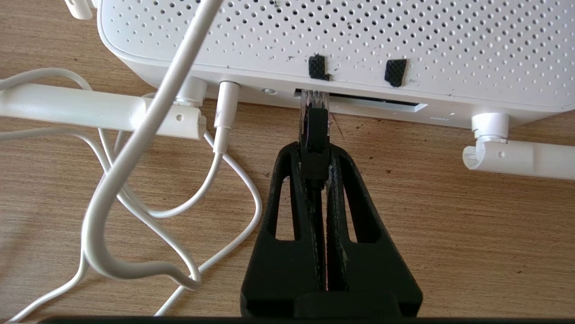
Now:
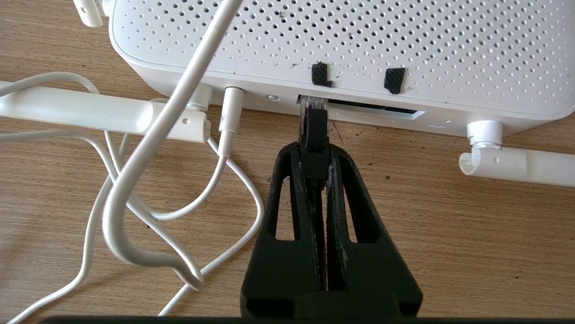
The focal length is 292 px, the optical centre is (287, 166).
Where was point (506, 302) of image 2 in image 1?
[508, 297]
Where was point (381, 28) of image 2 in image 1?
[382, 16]
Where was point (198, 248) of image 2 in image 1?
[197, 244]
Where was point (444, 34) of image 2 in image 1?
[448, 22]
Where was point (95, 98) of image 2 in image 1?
[87, 94]
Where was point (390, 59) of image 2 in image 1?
[391, 50]
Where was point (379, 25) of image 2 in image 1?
[380, 13]
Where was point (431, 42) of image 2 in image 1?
[435, 31]
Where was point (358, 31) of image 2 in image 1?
[358, 20]
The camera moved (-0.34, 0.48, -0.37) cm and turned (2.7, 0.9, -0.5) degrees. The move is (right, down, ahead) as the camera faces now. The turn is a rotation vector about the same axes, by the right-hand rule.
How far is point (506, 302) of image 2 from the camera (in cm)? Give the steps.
In image 1: (508, 297)
Lens distortion: small
Without the rotation = (508, 297) rotated by (-2.7, -0.9, 0.5) degrees = (505, 314)
Parallax in y = 314 - 302 = 12 px
Pixels from centre = 314 - 166 = 148 px
Depth = (focal length × move down - pixels from centre × move ahead) / parallax = (292 × 0.48 - 148 × (-0.37)) / 12 = (140.16 - (-54.76)) / 12 = 194.92 / 12 = 16.2 cm
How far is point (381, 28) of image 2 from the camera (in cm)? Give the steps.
In image 1: (382, 16)
Lens distortion: small
Without the rotation = (382, 16) rotated by (-2.7, -0.9, 0.5) degrees = (376, 34)
Parallax in y = 34 - 28 = 6 px, too small to triangulate
Depth by eye ≈ 13.8 cm
